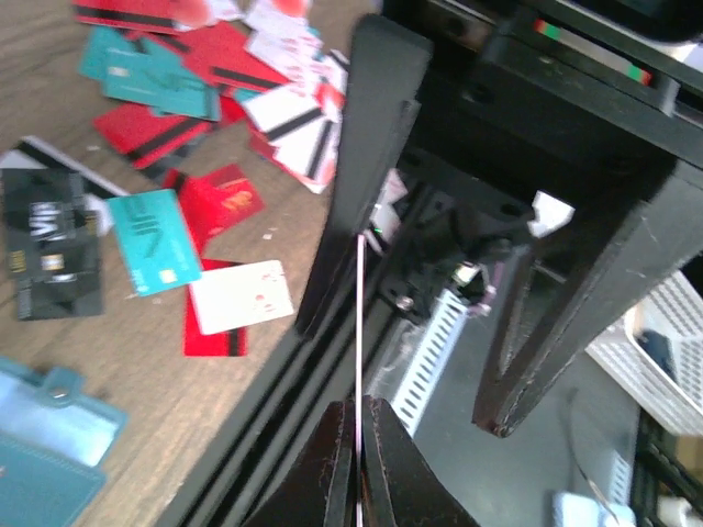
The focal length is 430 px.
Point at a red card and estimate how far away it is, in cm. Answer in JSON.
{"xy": [231, 343], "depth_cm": 37.2}
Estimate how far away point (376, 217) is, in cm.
50.2
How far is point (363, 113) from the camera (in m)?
0.103
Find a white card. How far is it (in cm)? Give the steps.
Location: (243, 295)
Opposite edges: (195, 306), (285, 284)
Apparent size = √((285 - 195)² + (306 - 284)²) = 93 px
Physical size ≈ 8.6 cm
Depth = focal length · physical size / apparent size = 430 · 8.6 / 93 = 39.8 cm
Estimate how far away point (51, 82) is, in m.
0.350
